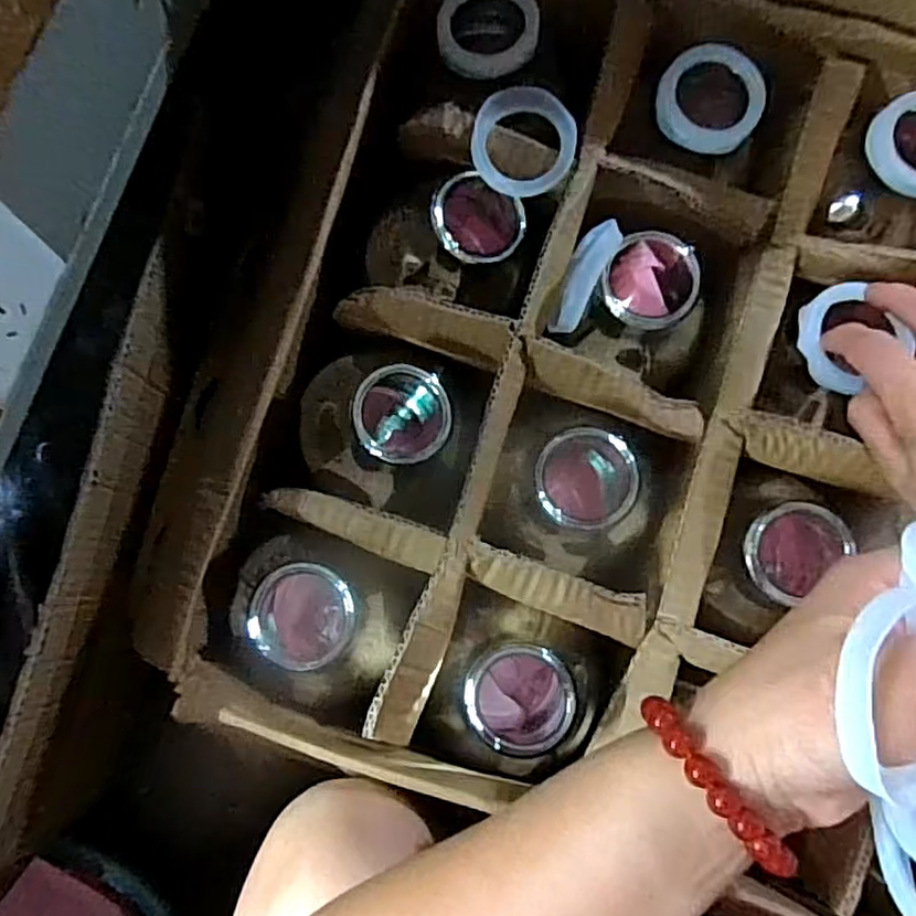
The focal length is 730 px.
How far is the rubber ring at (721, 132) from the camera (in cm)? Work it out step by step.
Edge pixels: (654, 99), (767, 99)
True size ≈ 6.2 cm
Size in the image = 767 - 654 = 113 px
Distance from the camera = focal length · true size / size in the image = 730 · 6.2 / 113 = 40.1 cm
